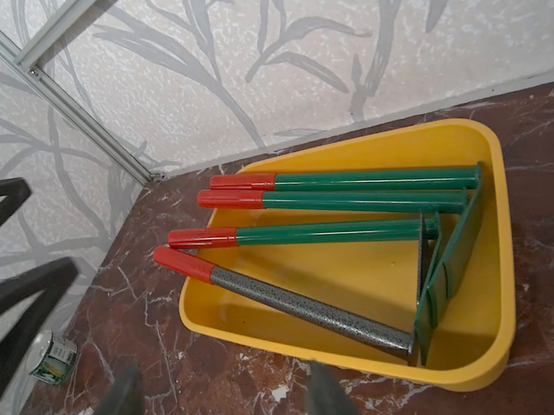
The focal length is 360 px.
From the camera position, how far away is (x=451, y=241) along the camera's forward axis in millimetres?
337

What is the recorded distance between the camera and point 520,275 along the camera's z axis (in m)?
0.36

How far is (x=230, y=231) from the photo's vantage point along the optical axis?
474 millimetres

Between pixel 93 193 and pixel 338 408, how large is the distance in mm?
884

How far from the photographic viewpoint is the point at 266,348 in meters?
0.36

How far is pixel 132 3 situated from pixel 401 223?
0.52 m

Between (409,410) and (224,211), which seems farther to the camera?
(224,211)

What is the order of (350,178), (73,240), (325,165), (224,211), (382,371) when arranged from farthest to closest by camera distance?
1. (73,240)
2. (224,211)
3. (325,165)
4. (350,178)
5. (382,371)

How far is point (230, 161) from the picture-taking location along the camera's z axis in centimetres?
75.9

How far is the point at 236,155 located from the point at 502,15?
48.9 centimetres

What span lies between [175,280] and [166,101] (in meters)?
0.34

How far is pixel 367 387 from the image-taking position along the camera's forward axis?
375mm

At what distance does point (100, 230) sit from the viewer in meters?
0.84

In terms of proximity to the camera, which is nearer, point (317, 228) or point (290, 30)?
point (317, 228)

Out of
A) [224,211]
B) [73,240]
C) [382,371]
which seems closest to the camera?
[382,371]

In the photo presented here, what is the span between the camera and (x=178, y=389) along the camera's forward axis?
0.49 m

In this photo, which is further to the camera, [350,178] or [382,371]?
[350,178]

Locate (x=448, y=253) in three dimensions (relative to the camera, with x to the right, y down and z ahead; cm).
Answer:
(14.1, 3.4, 33.2)

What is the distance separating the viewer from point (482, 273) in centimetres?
37.5

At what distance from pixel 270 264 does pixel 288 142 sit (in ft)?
0.87

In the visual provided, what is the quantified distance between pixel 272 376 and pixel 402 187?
249mm

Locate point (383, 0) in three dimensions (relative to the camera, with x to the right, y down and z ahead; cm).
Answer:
(13.3, -24.9, 46.3)

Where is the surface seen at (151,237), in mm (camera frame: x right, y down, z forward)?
(-272, 59, 736)
